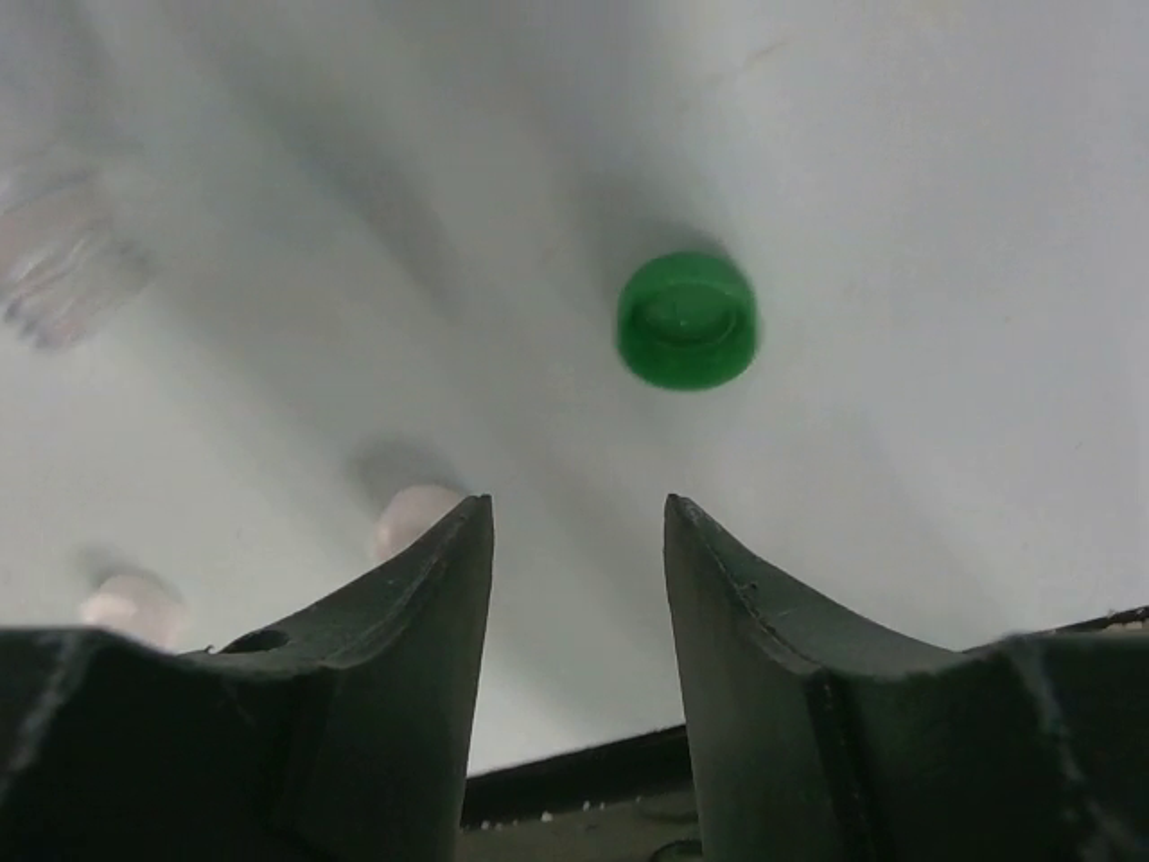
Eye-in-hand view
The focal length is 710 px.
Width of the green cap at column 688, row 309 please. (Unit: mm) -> 31
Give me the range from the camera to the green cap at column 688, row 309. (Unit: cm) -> 15.6
